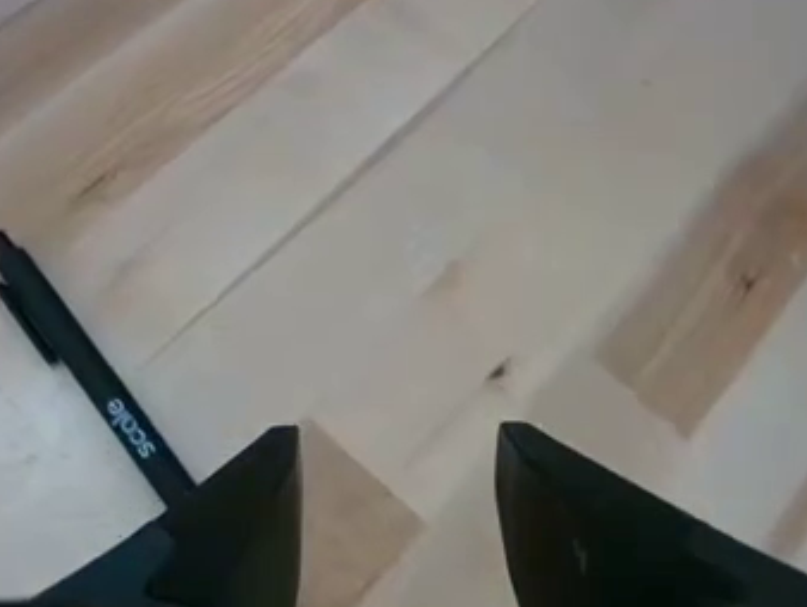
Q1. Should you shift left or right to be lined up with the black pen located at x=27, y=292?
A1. Left.

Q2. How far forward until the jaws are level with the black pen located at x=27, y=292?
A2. 0.113 m.

